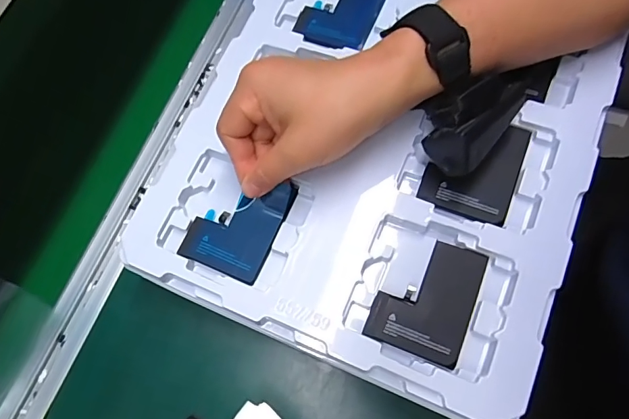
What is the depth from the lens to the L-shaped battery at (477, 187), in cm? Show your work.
Edge pixels: (514, 126), (482, 223)
True size across the line of sight ≈ 7.2 cm
Size in the image = sqrt((514 - 482)^2 + (223 - 126)^2) = 102 px
Focal length ≈ 440 px
Depth = focal length * true size / size in the image = 440 * 7.2 / 102 = 31.1 cm
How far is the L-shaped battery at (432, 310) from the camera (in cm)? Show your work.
Edge pixels: (446, 243), (406, 352)
True size across the line of sight ≈ 7.6 cm
Size in the image = sqrt((446 - 406)^2 + (352 - 243)^2) = 116 px
Depth = focal length * true size / size in the image = 440 * 7.6 / 116 = 28.8 cm
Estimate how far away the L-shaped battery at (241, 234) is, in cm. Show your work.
Edge pixels: (290, 180), (242, 283)
True size across the line of sight ≈ 8.0 cm
Size in the image = sqrt((290 - 242)^2 + (283 - 180)^2) = 114 px
Depth = focal length * true size / size in the image = 440 * 8.0 / 114 = 30.9 cm
